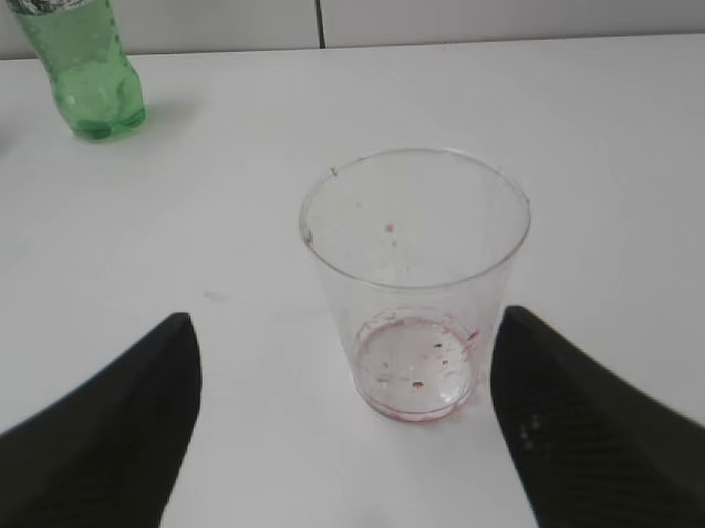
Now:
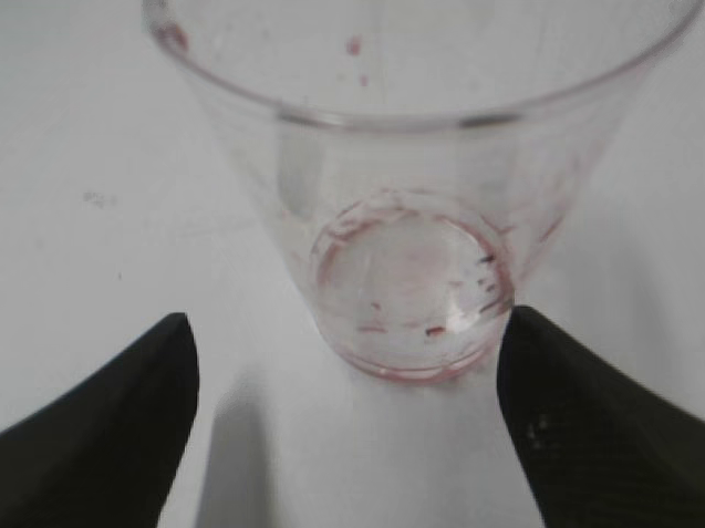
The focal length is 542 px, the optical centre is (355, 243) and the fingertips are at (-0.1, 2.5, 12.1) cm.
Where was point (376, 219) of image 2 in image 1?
[395, 320]
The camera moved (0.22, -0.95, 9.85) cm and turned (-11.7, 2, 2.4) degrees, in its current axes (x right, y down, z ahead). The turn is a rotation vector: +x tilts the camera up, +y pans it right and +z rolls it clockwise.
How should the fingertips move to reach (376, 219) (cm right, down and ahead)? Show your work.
In image 1: (395, 320)
Lens distortion: small, but the point shifts too little to triangulate reliably
Estimated depth ~ 16.1 cm
Right of the camera = (x - centre x) * depth / focal length = (376 - 355) * 16.1 / 542 = 0.6 cm
Down from the camera = (y - centre y) * depth / focal length = (219 - 243) * 16.1 / 542 = -0.7 cm
Offset = (right, down, depth) - fingertips = (0.6, -0.7, 16.1) - (-0.1, 2.5, 12.1) = (0.7, -3.2, 4.0) cm
Between the fingers? no
